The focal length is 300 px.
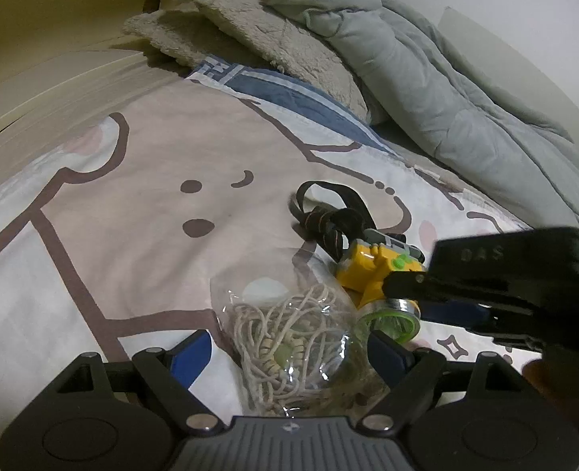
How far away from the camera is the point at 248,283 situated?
20.3 cm

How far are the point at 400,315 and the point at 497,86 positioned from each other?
2.849ft

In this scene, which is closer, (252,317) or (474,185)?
(252,317)

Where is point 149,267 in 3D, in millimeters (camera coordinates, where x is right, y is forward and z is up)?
(-89, 175, -19)

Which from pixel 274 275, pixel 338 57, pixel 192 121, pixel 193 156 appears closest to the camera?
pixel 274 275

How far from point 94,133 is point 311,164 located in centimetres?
23.4

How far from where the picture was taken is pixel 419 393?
2.64 inches

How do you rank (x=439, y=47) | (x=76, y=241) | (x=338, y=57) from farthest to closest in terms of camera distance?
(x=439, y=47)
(x=338, y=57)
(x=76, y=241)

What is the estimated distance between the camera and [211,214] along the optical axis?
0.23m

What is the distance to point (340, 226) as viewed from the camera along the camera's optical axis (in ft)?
0.80

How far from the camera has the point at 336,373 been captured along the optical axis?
151 mm

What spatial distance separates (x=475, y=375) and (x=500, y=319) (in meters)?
0.09

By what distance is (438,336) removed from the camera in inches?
9.04

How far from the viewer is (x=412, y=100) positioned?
18.49 inches

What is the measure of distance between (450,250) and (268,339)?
0.11 meters

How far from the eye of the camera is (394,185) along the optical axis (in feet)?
1.19

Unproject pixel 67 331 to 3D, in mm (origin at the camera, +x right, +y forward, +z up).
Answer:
(-124, 126, -50)

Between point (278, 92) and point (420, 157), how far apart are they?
310 mm

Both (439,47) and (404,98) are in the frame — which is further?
(439,47)

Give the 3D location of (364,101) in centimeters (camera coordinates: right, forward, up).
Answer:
(13.6, 50.4, 25.0)

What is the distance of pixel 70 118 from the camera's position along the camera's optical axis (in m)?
0.27

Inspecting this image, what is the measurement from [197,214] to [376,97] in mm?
437

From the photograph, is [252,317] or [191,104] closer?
[252,317]
